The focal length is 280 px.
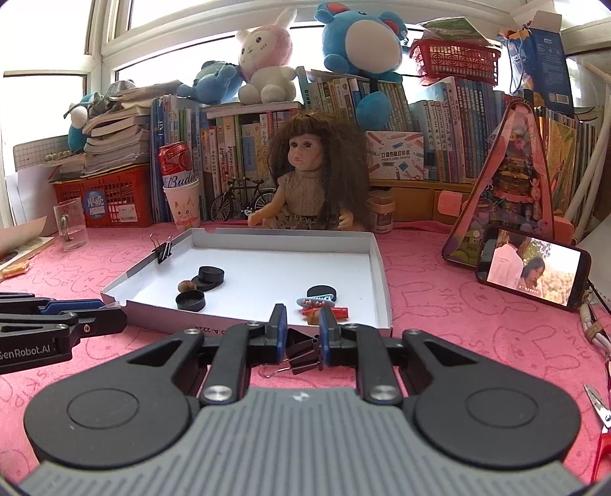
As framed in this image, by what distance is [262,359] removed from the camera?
9.1 cm

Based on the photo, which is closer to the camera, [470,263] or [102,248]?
[470,263]

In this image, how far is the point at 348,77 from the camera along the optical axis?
0.538 meters

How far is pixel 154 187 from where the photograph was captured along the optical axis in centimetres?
60.5

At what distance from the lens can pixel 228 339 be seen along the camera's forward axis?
0.289 feet

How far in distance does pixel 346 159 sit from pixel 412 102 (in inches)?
10.08

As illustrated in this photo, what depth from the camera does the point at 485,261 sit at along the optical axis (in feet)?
1.072

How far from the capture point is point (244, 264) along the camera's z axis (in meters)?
0.401

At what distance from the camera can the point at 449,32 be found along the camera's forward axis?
389 mm

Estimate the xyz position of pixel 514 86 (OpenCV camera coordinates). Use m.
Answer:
(0.508, -0.375, 0.460)

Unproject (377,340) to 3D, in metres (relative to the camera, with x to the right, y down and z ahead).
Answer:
(0.024, 0.031, 0.086)

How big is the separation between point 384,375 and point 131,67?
110.4 cm

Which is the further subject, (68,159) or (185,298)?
(68,159)

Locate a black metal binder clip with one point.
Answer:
(303, 353)

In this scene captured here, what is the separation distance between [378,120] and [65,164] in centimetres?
82.8

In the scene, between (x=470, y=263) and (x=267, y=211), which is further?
(x=267, y=211)

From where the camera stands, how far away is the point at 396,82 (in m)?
0.555

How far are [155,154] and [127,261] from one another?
0.925ft
